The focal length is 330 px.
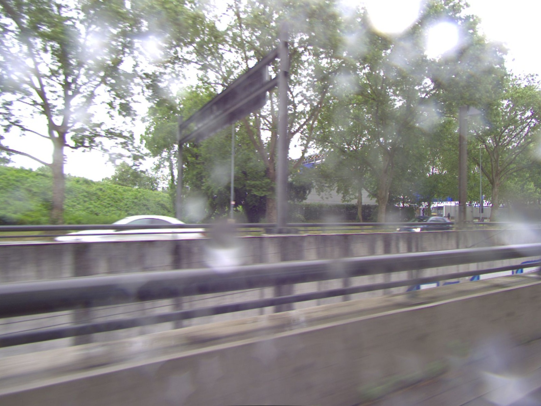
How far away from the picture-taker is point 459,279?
16.6 metres

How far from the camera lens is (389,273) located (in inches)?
550

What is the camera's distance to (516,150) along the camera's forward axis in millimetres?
42862

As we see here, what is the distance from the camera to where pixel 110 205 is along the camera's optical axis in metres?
40.5

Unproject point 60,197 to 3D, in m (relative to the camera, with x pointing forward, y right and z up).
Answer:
(19.77, -12.51, 0.34)

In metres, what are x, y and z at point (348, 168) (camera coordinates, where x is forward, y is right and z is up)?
(33.12, 7.71, 3.27)

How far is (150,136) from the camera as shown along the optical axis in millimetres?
38394

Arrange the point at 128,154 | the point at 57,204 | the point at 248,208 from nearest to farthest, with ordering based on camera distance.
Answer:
the point at 57,204 < the point at 128,154 < the point at 248,208

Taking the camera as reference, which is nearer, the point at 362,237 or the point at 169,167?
the point at 362,237

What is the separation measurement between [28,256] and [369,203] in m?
56.2

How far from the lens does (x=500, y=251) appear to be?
18772 millimetres

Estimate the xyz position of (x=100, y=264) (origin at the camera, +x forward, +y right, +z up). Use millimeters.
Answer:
(8460, -4334, -1514)

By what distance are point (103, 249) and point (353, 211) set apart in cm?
5125

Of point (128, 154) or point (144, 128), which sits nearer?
point (128, 154)

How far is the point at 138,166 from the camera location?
2487cm

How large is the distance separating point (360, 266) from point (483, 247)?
9.03 m

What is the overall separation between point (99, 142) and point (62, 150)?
227 inches

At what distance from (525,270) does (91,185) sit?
4787 centimetres

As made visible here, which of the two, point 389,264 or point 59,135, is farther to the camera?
point 59,135

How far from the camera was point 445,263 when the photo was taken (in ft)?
52.6

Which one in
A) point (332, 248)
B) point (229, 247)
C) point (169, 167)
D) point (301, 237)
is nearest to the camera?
point (229, 247)

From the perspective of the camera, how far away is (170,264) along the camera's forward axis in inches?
367

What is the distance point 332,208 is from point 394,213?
15398 millimetres
